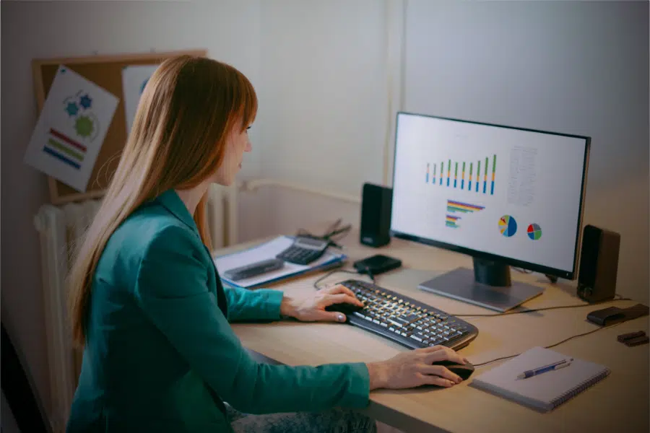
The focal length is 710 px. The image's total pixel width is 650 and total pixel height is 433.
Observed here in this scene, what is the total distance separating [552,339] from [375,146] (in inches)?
39.9

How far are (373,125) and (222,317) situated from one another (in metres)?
1.25

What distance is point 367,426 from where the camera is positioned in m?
1.54

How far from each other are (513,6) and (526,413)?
3.81ft

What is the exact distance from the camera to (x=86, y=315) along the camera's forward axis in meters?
1.30

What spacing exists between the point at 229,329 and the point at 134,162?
35 cm

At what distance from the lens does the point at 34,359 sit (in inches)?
88.1

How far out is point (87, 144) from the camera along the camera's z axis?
2131 millimetres

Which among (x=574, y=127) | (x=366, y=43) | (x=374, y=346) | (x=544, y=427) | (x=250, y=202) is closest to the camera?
(x=544, y=427)

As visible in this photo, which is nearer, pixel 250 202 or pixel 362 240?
pixel 362 240

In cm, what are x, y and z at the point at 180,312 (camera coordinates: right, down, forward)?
(-24, 16, 116)

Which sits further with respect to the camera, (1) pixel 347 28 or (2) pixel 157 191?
(1) pixel 347 28

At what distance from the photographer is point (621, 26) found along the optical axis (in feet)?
5.76

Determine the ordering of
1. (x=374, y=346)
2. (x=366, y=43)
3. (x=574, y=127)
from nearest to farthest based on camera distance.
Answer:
(x=374, y=346), (x=574, y=127), (x=366, y=43)

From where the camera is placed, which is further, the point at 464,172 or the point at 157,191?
the point at 464,172

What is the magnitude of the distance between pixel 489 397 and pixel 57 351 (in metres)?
1.41

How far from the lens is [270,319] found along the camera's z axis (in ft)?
5.26

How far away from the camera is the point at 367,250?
6.79 ft

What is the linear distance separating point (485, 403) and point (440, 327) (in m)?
0.26

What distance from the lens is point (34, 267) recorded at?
215 centimetres

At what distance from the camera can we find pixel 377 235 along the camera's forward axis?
2072 millimetres

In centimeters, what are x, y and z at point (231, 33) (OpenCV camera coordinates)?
(-33, -65, 252)

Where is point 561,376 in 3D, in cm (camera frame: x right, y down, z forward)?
(45, 30, 134)
